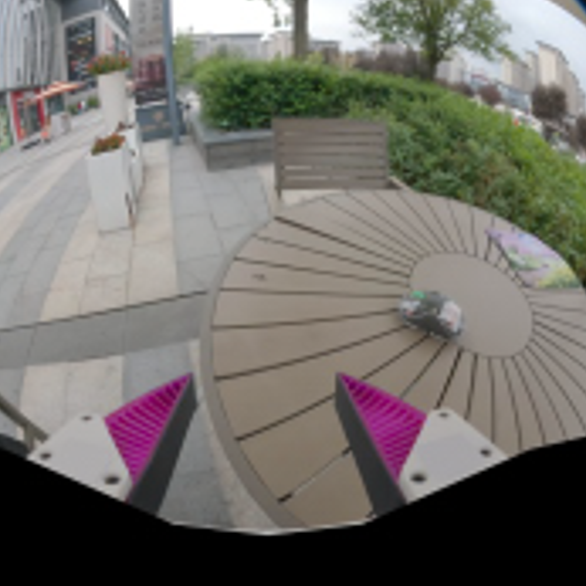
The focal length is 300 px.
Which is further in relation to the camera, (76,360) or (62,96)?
(62,96)

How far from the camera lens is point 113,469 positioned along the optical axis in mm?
64

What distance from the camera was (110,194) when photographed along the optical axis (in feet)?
6.229

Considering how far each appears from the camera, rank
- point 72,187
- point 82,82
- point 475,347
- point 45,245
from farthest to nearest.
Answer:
1. point 82,82
2. point 72,187
3. point 45,245
4. point 475,347

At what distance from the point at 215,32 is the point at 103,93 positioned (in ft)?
7.321

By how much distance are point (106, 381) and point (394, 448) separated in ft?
4.697

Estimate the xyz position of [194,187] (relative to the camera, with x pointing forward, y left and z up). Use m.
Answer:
(2.727, 0.977, 1.046)

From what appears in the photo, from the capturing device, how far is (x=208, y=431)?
105.5 cm

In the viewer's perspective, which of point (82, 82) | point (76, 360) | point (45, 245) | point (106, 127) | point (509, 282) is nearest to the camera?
point (509, 282)

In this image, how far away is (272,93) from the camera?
9.345ft

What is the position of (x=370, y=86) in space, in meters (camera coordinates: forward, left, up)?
(3.054, -1.081, 2.624)

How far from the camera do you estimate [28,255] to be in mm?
1744

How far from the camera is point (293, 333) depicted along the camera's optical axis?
370mm

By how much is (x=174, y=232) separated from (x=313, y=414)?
2115mm

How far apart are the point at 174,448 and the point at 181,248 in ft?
6.612

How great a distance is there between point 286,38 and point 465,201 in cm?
445.9

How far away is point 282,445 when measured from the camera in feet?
0.842

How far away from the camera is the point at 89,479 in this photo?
55mm

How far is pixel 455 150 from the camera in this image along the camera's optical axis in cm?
203.7

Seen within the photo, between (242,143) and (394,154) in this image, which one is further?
(242,143)

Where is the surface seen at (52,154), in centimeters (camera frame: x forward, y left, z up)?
(425.0, 518.2, 290.9)

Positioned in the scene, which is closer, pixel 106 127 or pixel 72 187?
pixel 72 187

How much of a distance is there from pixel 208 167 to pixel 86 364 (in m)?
2.652
